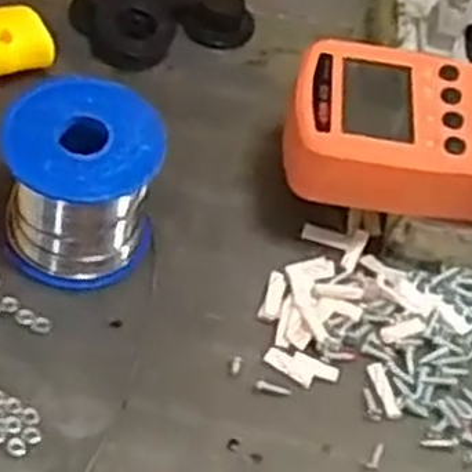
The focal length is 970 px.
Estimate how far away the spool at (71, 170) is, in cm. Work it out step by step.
Edge pixels: (82, 76), (82, 289)
Physical size ≈ 8.8 cm
Apparent size = 289 - 76 = 213 px
Depth = focal length · physical size / apparent size = 970 · 8.8 / 213 = 40.1 cm
